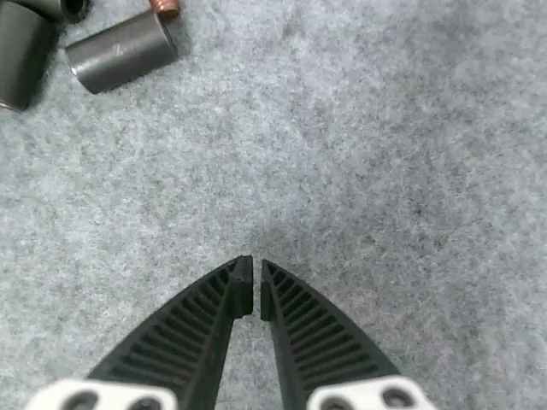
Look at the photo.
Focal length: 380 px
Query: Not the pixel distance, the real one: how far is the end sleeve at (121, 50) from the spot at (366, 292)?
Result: 4.7 in
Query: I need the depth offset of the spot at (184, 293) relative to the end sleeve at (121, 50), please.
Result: -1.0 in
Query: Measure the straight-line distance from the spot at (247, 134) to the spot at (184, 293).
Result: 2.5 in
